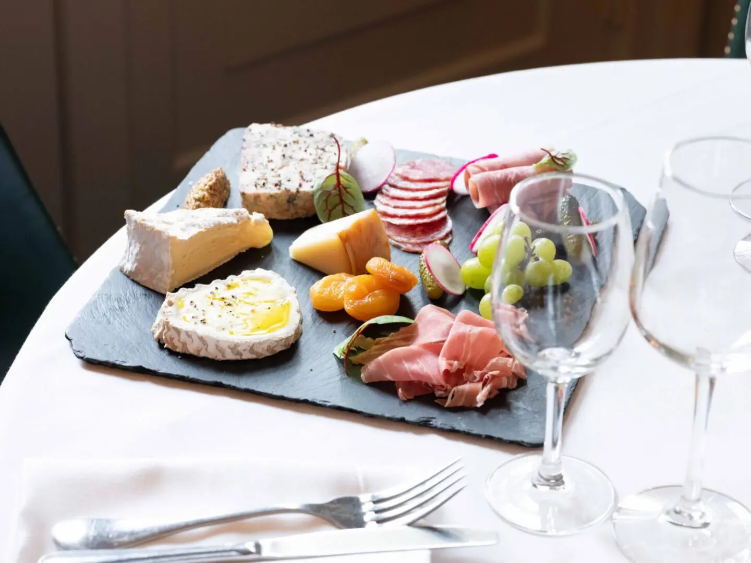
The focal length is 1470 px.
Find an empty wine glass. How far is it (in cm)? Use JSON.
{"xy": [561, 332], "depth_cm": 61.9}
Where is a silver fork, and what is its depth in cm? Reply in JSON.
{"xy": [331, 510], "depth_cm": 66.2}
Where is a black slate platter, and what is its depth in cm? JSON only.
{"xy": [323, 331], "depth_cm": 83.3}
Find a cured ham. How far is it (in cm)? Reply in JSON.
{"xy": [445, 357], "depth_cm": 76.8}
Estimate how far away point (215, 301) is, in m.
0.830
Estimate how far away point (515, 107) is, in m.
1.076
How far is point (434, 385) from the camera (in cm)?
76.6
